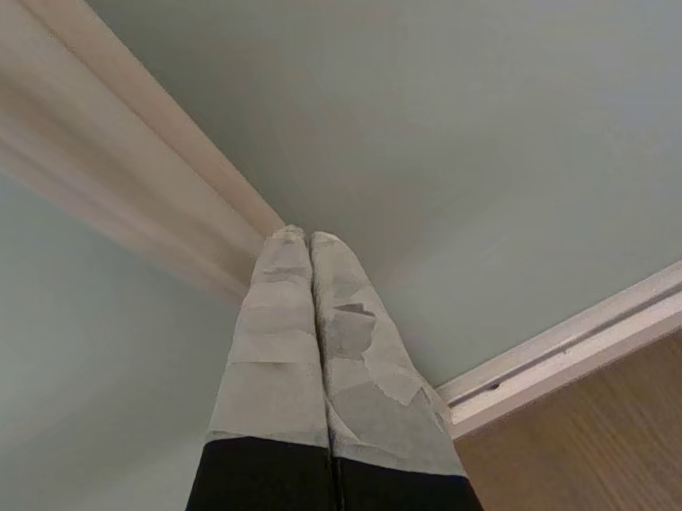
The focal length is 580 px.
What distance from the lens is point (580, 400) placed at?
2.507ft

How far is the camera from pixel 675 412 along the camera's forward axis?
0.749 m

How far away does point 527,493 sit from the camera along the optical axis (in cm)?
73.4

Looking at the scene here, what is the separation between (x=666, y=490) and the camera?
28.37 inches

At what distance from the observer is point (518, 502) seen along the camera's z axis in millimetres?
732

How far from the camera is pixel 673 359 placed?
2.530 feet

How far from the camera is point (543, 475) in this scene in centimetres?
74.0

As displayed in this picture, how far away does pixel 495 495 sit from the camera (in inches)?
28.97
